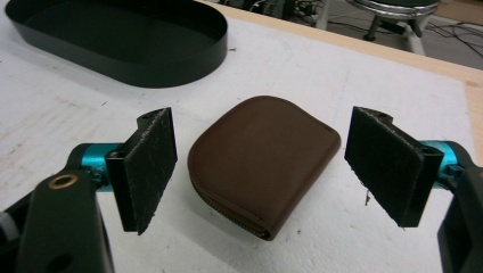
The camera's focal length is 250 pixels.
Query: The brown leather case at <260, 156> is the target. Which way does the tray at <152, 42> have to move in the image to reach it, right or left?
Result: right
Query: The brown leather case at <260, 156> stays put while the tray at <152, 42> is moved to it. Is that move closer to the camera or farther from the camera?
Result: closer
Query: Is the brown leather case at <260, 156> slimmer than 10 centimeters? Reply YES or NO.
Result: YES
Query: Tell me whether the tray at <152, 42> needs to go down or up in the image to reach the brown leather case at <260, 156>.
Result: down
